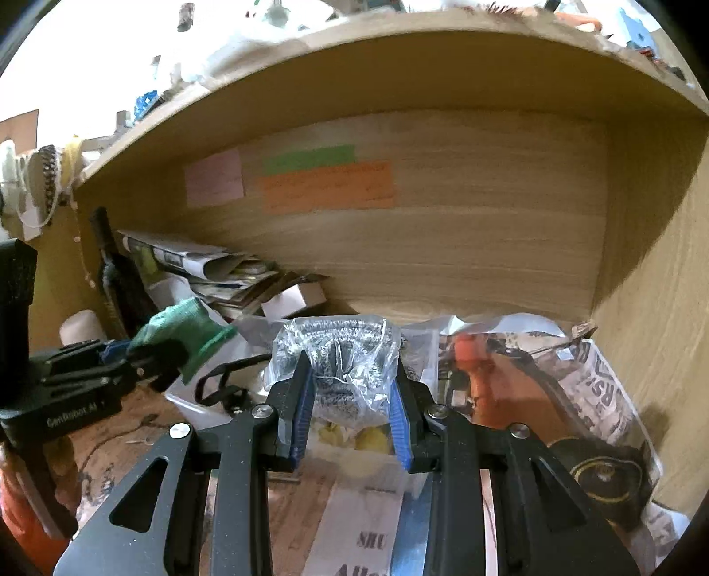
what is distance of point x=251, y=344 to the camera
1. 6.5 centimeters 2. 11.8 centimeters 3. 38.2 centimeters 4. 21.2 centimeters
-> 3.
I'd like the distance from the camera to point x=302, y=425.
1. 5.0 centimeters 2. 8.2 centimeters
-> 2.
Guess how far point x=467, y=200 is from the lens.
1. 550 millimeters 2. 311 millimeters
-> 2.
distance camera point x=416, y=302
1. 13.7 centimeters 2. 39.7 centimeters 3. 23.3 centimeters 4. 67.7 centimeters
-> 2.
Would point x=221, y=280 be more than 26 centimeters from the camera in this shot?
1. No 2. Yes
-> 2.
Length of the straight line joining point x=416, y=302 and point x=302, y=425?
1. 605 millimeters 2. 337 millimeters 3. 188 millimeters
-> 2.
